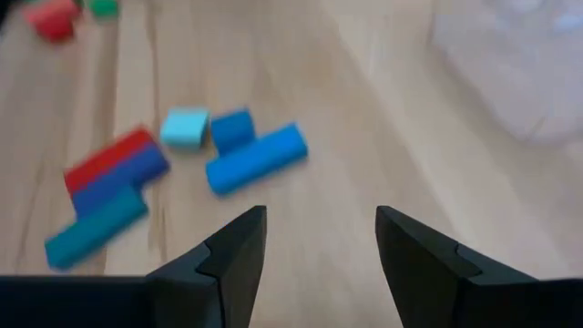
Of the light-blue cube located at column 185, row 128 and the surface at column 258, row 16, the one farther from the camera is the surface at column 258, row 16.
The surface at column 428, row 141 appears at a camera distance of 21 cm.
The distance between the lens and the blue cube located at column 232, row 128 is 23 cm.
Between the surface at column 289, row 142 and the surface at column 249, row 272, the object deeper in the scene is the surface at column 289, row 142.
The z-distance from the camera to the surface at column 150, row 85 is 30 cm.
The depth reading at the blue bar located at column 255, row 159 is 22 cm.
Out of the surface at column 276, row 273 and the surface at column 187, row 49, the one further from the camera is the surface at column 187, row 49.
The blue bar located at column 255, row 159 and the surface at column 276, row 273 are 8 cm apart.
